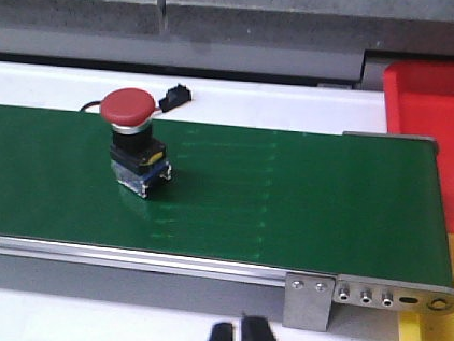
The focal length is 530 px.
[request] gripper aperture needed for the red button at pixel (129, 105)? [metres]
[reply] Close to 0.035 m.
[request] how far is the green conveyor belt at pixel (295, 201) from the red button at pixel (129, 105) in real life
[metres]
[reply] About 0.138 m, straight-line.
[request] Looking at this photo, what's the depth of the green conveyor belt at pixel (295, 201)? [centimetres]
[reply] Roughly 39.7 cm.
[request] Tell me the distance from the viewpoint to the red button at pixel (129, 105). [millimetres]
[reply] It's about 356 mm away.
